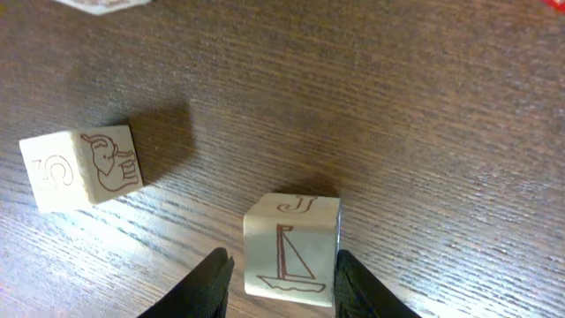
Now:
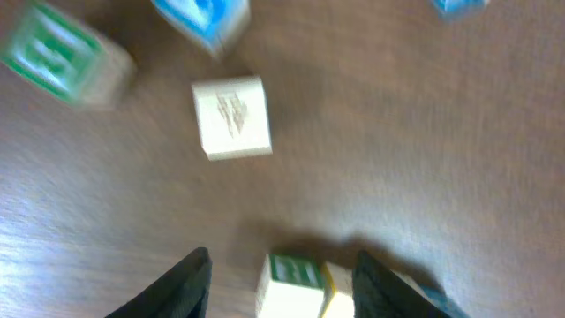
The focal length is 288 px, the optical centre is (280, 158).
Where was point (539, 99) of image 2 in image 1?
out of view
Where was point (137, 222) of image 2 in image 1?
[40, 113]
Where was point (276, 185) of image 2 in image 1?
[170, 67]
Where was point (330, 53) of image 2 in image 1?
out of view
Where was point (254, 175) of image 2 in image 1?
[145, 53]
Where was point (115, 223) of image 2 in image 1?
[23, 114]
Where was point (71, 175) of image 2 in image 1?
out of view
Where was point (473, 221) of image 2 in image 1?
[491, 129]
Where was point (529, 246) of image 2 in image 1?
out of view
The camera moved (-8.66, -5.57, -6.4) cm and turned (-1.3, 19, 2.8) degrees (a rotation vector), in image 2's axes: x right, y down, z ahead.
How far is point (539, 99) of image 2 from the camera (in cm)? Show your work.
In image 1: out of view, so can't triangulate
Depth ≈ 17.1 cm
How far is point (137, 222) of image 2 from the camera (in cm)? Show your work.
In image 1: (40, 113)
Lens distortion: small
Without the rotation = (40, 113) rotated by (1.3, -19, -2.8) degrees = (-201, 103)
Disparity in x = -201 - 137 = -338 px
Pixels from centre = -201 - 280 = -481 px
Depth = (focal length * move right - pixels from centre * move ahead) / disparity = (288 * (-8.66) - (-481) * (-6.4)) / (-338) = (-2494.08 - 3078.4) / (-338) = -5572.48 / (-338) = 16.5 cm
